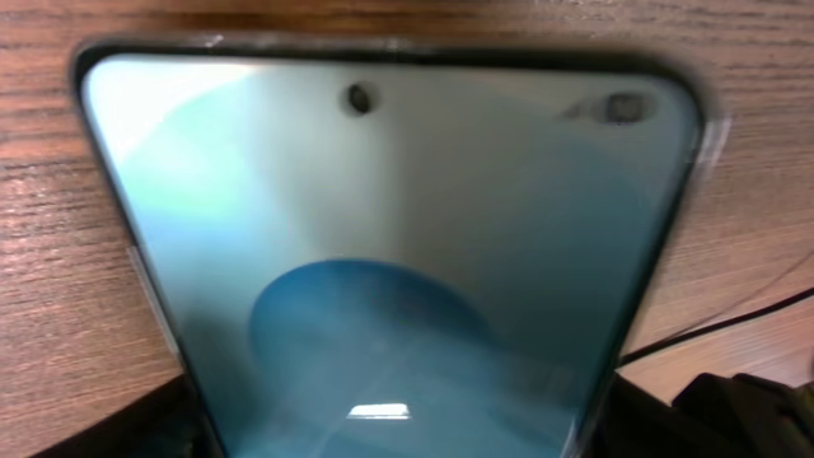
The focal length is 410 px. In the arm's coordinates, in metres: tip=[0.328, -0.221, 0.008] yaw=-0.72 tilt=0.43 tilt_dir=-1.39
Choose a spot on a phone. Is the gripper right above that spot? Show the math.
Phone: at (354, 335)
Going straight down, the gripper lands at: (403, 375)
Offset right in the picture ≈ -0.010 m
Offset up in the picture ≈ 0.027 m
Picture right, in the arm's axes = (cos(yaw), sin(yaw)) = (cos(-0.72), sin(-0.72)) = (0.752, -0.659)
Picture up, in the arm's axes = (-sin(yaw), cos(yaw)) = (0.659, 0.752)
Move = offset right × picture right + offset up × picture up = -0.010 × (0.752, -0.659) + 0.027 × (0.659, 0.752) = (0.010, 0.027) m
Target = tip + move = (0.328, -0.221) + (0.010, 0.027) = (0.338, -0.194) m
Length of the move = √(0.010² + 0.027²) = 0.029 m
Lined up (within 0.02 m)? 0.029 ≥ 0.02, so no
